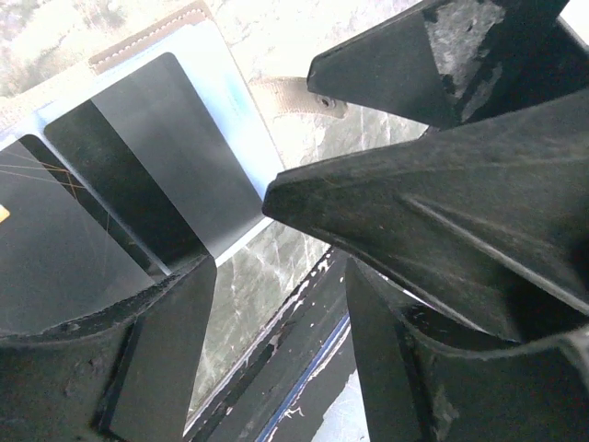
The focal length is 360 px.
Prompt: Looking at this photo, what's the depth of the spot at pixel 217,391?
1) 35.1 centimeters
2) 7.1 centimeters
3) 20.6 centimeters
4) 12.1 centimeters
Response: 3) 20.6 centimeters

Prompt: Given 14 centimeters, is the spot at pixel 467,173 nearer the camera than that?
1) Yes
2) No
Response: 1) Yes

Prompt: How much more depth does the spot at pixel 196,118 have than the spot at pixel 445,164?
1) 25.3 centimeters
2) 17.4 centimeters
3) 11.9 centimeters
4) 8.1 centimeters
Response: 4) 8.1 centimeters

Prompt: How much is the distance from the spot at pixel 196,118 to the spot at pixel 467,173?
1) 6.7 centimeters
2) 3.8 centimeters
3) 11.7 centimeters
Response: 3) 11.7 centimeters

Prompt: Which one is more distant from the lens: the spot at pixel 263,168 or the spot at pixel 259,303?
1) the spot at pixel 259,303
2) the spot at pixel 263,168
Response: 1) the spot at pixel 259,303

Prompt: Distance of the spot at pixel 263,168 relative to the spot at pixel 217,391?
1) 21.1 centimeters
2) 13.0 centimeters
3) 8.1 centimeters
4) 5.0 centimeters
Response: 2) 13.0 centimeters

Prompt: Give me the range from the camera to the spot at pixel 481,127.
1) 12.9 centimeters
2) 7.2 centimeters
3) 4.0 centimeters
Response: 2) 7.2 centimeters

